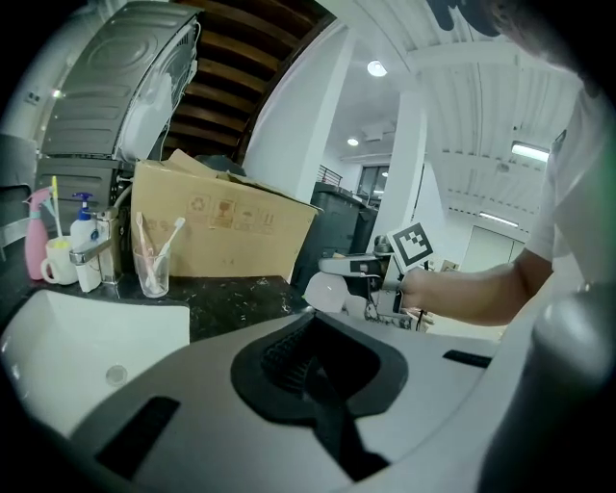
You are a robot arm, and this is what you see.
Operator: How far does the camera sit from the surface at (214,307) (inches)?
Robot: 10.8
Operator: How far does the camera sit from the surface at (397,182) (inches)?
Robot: 43.7
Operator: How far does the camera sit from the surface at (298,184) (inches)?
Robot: 27.0
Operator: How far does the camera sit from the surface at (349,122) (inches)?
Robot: 171.1
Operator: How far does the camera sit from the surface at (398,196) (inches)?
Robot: 43.2
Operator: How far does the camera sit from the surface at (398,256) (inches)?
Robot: 7.6
